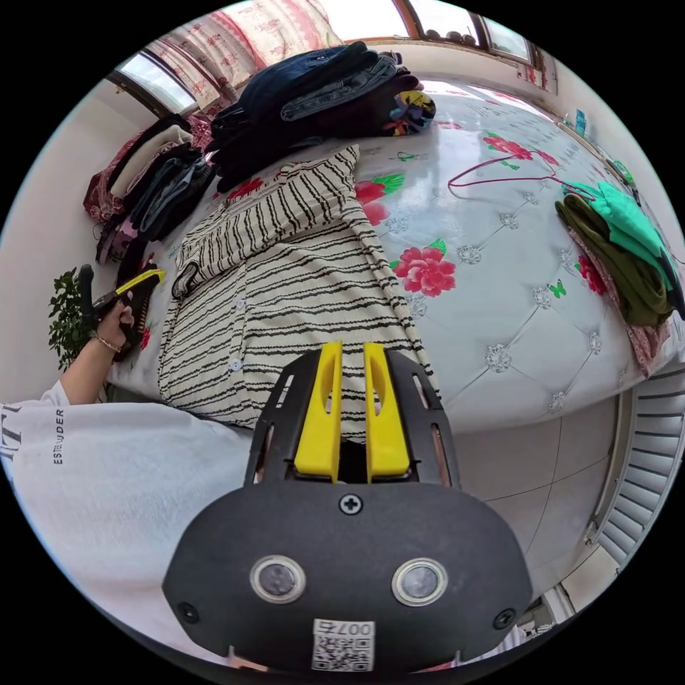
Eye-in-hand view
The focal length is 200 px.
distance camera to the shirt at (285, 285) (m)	0.30
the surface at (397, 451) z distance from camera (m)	0.06
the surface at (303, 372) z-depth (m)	0.10
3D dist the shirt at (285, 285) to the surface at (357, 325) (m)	0.14
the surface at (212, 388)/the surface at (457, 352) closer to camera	surface at (457, 352)
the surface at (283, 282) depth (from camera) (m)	0.30
